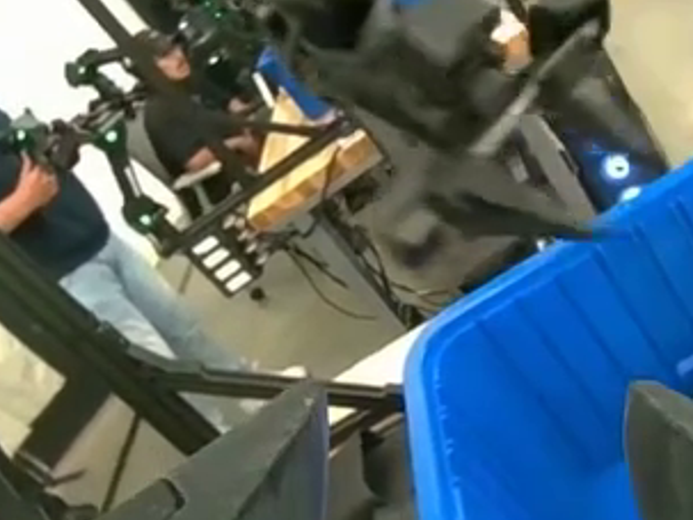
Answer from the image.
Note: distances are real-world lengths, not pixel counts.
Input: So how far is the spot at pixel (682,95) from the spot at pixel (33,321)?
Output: 253.0cm
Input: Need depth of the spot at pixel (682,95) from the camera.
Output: 263.7cm
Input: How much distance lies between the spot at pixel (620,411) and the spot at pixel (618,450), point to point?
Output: 4.1cm
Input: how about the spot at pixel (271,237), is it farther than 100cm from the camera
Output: yes
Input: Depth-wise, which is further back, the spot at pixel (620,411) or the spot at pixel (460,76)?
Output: the spot at pixel (620,411)
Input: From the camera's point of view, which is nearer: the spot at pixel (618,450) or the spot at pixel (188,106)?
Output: the spot at pixel (618,450)
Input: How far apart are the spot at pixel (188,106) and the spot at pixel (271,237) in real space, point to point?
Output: 37.4cm
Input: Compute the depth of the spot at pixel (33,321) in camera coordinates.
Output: 73.1cm
